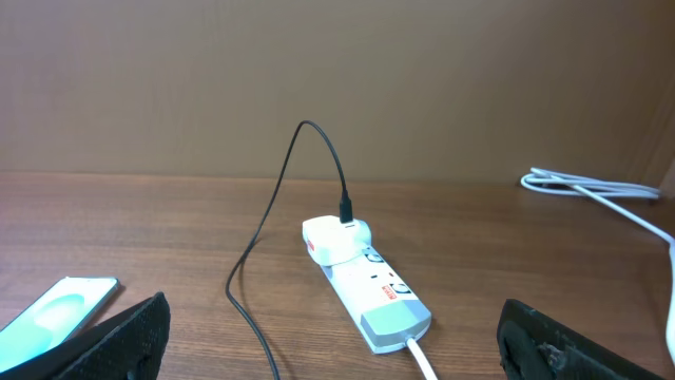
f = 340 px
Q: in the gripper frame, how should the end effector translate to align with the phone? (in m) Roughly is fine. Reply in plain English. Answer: Adjust 0.27 metres to the left and 0.18 metres down.
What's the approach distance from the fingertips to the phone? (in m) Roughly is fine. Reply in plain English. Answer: About 0.17 metres along the axis.
